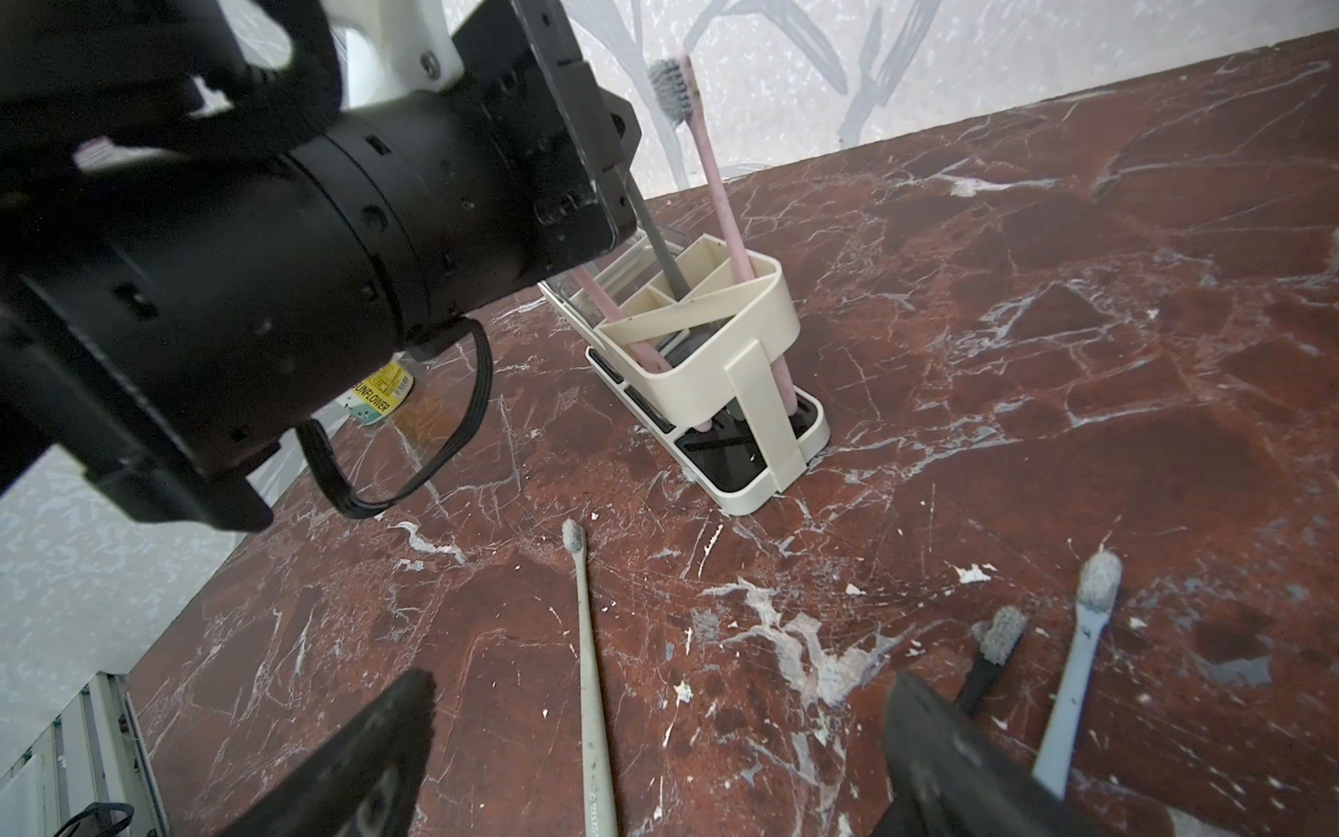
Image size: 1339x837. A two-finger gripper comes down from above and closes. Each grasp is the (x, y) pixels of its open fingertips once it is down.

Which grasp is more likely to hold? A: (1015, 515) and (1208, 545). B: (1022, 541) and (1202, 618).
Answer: B

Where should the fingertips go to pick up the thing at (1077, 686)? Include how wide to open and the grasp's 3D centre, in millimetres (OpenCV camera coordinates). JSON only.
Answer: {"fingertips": [[1075, 815], [1085, 552]], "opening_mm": 90, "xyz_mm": [158, 85, 173]}

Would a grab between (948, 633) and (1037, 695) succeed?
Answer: Yes

